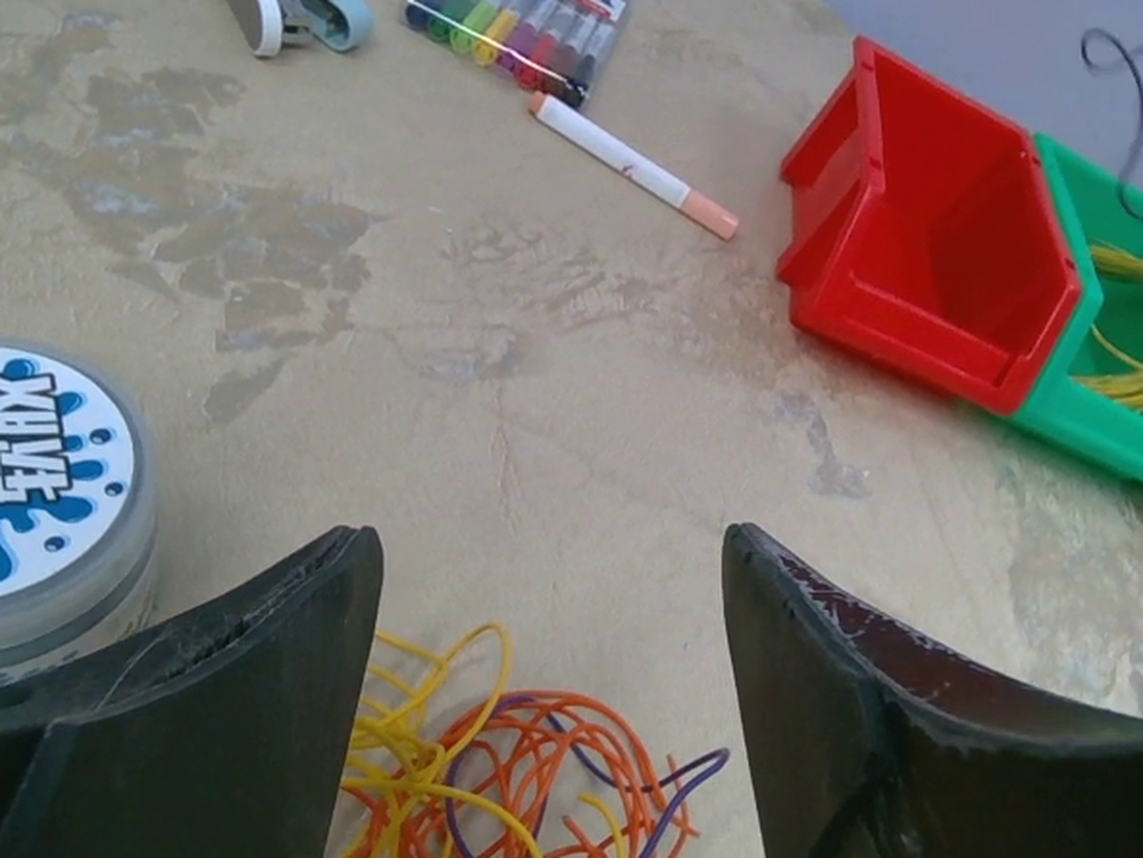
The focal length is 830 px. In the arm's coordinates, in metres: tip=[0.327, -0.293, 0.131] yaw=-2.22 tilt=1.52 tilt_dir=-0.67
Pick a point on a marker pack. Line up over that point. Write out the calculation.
Marker pack: at (514, 6)
Where the gripper would land: (413, 727)
Gap right in the picture ≈ -0.003 m
Gap up in the picture ≈ 0.379 m
Picture right, in the arm's axes = (cos(yaw), sin(yaw)) = (cos(-2.22), sin(-2.22)) = (-0.605, -0.797)
Picture up, in the arm's axes = (-sin(yaw), cos(yaw)) = (0.797, -0.605)
Move = gap right × picture right + gap up × picture up = -0.003 × (-0.605, -0.797) + 0.379 × (0.797, -0.605) = (0.304, -0.227) m
New position = tip + move = (0.327, -0.293) + (0.304, -0.227) = (0.631, -0.520) m
Length of the move = √(0.304² + (-0.227)²) = 0.379 m
Lined up to begin with (within 0.02 m)? 0.379 ≥ 0.02, so no
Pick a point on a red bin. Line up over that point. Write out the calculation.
Red bin: at (928, 270)
Where the gripper would land: (413, 727)
Gap right in the picture ≈ 0.269 m
Gap up in the picture ≈ 0.301 m
Picture right, in the arm's axes = (cos(yaw), sin(yaw)) = (cos(-2.22), sin(-2.22)) = (-0.605, -0.797)
Picture up, in the arm's axes = (-sin(yaw), cos(yaw)) = (0.797, -0.605)
Move = gap right × picture right + gap up × picture up = 0.269 × (-0.605, -0.797) + 0.301 × (0.797, -0.605) = (0.077, -0.396) m
New position = tip + move = (0.327, -0.293) + (0.077, -0.396) = (0.404, -0.689) m
Length of the move = √(0.077² + (-0.396)²) = 0.403 m
Lined up to begin with (within 0.02 m)? 0.403 ≥ 0.02, so no
